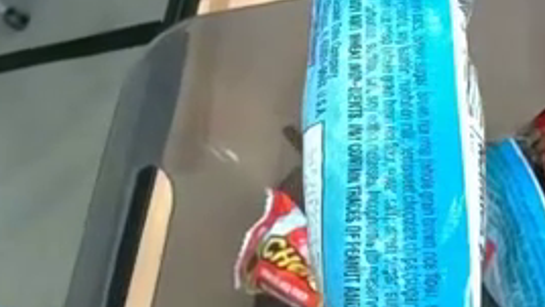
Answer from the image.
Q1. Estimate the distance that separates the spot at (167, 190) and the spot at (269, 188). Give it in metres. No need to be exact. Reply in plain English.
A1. A straight line from the spot at (167, 190) to the spot at (269, 188) would be 0.05 m long.

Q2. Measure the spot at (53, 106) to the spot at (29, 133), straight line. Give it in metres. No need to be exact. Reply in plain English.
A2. A straight line from the spot at (53, 106) to the spot at (29, 133) would be 0.09 m long.

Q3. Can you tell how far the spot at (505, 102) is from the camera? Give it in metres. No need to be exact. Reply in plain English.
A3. The spot at (505, 102) lies at roughly 0.21 m from the camera.

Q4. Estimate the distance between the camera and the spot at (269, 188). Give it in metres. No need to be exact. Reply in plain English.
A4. Relative to the camera, the spot at (269, 188) sits at a depth of 0.27 m.

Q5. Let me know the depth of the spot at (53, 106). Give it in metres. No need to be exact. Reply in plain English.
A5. The z-distance from the camera to the spot at (53, 106) is 1.80 m.

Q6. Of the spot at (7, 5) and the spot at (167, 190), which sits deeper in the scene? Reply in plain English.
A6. Between the spot at (7, 5) and the spot at (167, 190), the greater distance from the camera belongs to the spot at (7, 5).

